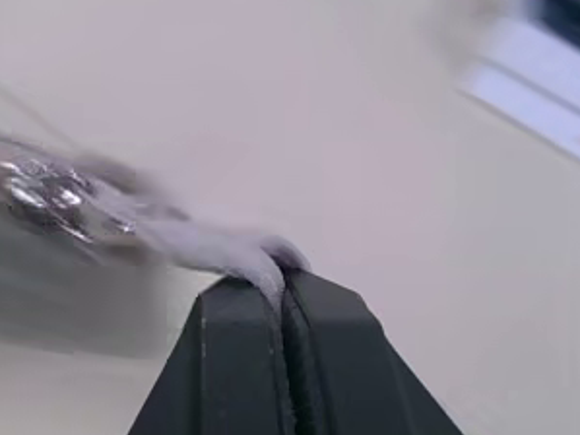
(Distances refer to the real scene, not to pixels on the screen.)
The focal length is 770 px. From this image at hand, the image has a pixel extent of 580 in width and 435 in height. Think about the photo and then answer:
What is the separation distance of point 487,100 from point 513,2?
0.193ft

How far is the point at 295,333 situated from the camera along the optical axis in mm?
77

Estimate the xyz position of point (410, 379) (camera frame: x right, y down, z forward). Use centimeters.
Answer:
(1.1, 1.5, 7.3)

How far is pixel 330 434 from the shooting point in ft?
0.216

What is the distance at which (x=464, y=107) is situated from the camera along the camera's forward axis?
469 mm

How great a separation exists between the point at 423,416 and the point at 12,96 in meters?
0.298

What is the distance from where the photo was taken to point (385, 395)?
0.070 meters

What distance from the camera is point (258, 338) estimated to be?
75 mm

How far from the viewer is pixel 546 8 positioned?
18.32 inches

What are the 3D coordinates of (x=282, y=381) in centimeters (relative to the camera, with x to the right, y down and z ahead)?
(-0.1, 1.5, 7.1)

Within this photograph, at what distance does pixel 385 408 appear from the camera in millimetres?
69

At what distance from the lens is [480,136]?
455 mm
